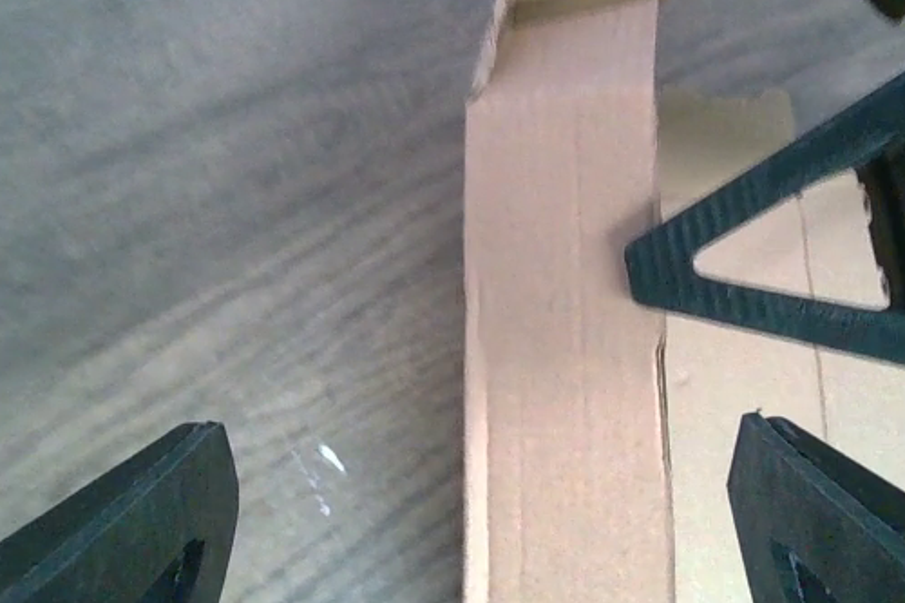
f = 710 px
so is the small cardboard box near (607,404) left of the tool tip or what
no

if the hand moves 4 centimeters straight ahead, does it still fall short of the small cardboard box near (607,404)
yes

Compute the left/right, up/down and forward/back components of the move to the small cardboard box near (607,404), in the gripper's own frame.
right 2.9 centimeters / down 3.9 centimeters / forward 5.6 centimeters

